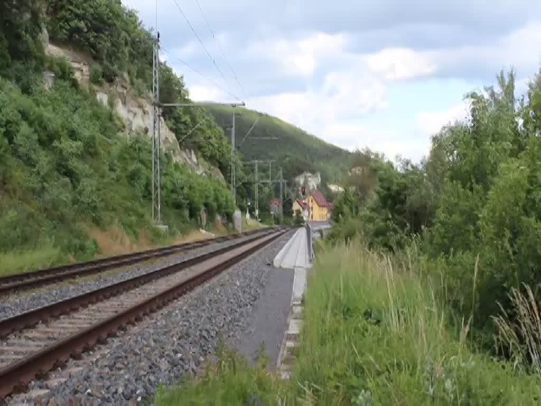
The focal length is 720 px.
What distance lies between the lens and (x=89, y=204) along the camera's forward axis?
101 feet

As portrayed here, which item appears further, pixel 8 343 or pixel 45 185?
pixel 45 185

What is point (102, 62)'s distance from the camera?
181ft

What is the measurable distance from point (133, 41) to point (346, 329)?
62767 millimetres

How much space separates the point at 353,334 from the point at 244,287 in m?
11.0

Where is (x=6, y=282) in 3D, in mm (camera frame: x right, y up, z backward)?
(-6140, -1850, -16703)

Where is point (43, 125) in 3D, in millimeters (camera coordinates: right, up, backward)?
(-10015, 3431, -31609)

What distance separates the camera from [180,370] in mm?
8438

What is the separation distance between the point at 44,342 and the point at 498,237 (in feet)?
20.4

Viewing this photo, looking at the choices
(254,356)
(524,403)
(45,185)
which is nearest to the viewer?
(524,403)

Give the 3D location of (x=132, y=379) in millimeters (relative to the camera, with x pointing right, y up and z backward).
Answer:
(-1475, -1881, -7664)

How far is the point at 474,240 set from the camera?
9164mm

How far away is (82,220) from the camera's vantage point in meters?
29.9

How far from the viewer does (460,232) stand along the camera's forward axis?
10023 millimetres

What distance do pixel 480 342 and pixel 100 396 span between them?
4.04m

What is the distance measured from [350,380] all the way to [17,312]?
29.8ft

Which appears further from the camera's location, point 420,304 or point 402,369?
point 420,304

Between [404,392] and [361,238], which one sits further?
[361,238]

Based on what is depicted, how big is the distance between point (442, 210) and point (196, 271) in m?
12.2

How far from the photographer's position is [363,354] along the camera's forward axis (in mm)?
6230

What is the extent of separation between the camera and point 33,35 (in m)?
39.6

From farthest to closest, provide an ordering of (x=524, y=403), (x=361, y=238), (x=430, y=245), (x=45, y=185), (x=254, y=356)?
1. (x=45, y=185)
2. (x=361, y=238)
3. (x=430, y=245)
4. (x=254, y=356)
5. (x=524, y=403)

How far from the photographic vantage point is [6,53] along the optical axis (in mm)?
35719
